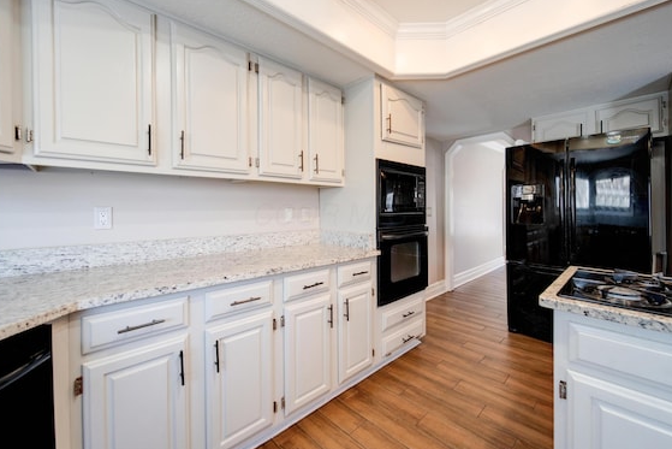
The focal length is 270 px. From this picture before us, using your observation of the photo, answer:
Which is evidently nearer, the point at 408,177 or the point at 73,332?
the point at 73,332

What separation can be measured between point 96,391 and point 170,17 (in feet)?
5.79

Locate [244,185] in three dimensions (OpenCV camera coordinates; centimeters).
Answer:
(-68, -29, 199)

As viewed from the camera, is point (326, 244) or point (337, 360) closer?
point (337, 360)

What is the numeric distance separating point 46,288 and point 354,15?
215cm

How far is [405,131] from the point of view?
7.62ft

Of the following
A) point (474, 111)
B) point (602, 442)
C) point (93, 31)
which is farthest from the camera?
point (474, 111)

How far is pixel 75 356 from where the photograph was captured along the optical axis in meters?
0.97

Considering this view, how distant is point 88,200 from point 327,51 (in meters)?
1.63

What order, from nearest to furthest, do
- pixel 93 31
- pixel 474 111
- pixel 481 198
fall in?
1. pixel 93 31
2. pixel 474 111
3. pixel 481 198

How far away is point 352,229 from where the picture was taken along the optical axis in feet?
7.26

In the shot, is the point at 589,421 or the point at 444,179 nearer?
the point at 589,421

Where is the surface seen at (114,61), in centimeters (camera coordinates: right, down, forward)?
(-106, -78, 125)

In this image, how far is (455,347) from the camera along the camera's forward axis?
258 cm

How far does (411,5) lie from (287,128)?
1158 mm

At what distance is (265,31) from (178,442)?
210 centimetres

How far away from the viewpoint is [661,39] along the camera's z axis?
5.39 ft

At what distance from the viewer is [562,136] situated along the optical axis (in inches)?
113

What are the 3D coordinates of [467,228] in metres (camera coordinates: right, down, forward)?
(2.22, 0.04, 4.68)

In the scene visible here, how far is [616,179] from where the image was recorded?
2.22 m

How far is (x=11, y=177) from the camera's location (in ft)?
4.08

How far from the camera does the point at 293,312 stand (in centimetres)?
157

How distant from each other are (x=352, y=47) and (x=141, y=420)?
7.20ft
